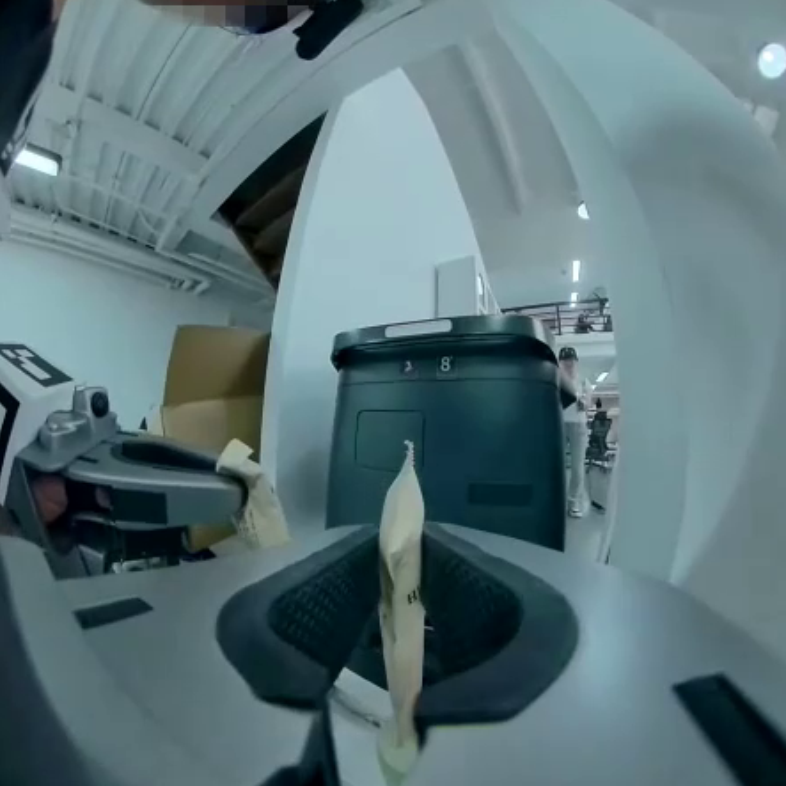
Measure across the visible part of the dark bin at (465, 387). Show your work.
Physical size: about 49.8 cm
Edge pixels: (333, 425), (562, 433)
Apparent size = sqrt((562 - 333)^2 + (433 - 425)^2) = 229 px
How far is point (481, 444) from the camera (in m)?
0.486
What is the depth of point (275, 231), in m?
1.821
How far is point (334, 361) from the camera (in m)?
0.643
